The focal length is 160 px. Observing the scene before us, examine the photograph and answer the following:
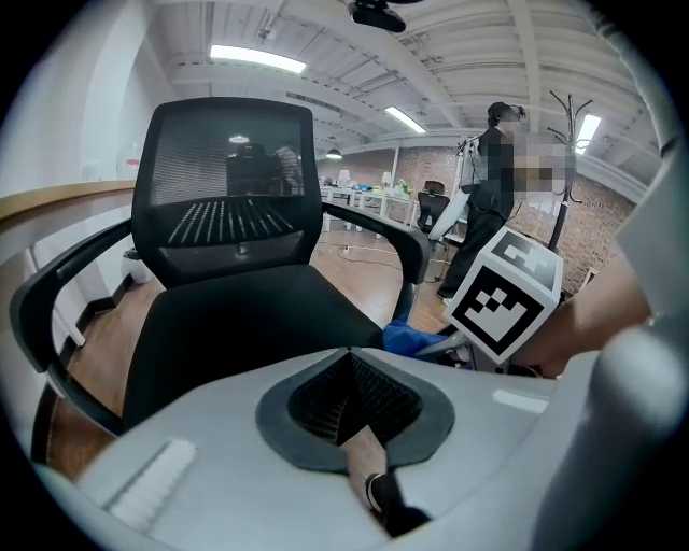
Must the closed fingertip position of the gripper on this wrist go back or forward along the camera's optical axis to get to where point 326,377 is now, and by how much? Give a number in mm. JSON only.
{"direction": "back", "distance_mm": 29}

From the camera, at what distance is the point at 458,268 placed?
110.3cm

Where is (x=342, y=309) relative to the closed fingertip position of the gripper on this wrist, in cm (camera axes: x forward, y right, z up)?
(26.5, -1.5, -3.3)

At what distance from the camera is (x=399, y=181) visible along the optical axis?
285.0 centimetres

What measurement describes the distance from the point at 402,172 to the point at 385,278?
4441mm

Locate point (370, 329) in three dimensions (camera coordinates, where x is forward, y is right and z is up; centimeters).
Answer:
(33.0, 5.3, -12.2)

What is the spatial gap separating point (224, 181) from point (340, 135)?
5643 millimetres

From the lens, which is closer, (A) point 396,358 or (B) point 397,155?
(A) point 396,358

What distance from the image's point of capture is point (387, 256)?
6.588ft

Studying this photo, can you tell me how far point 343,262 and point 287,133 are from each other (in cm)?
138.6

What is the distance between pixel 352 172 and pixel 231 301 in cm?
609.3

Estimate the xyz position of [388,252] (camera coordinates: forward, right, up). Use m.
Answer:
(2.177, 0.580, 0.278)

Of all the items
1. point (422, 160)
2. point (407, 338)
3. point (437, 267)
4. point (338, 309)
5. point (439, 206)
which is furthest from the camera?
point (422, 160)

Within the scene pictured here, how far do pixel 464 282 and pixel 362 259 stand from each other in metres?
1.723

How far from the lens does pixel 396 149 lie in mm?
4095

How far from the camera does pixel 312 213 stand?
1.435 ft

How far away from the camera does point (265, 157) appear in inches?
14.00

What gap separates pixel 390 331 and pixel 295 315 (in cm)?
20.0

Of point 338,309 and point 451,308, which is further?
point 338,309

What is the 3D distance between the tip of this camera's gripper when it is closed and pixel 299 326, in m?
0.236

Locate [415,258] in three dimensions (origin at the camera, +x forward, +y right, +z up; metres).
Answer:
(0.242, 0.108, 0.022)

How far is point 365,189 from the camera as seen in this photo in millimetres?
3124

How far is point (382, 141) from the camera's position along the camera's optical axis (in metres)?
4.323

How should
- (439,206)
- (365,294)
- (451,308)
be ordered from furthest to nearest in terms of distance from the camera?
(439,206) → (365,294) → (451,308)

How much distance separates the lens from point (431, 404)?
1.88 inches

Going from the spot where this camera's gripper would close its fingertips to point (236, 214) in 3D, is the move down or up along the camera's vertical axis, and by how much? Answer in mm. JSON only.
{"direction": "up", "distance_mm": 201}

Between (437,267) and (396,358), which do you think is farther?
(437,267)
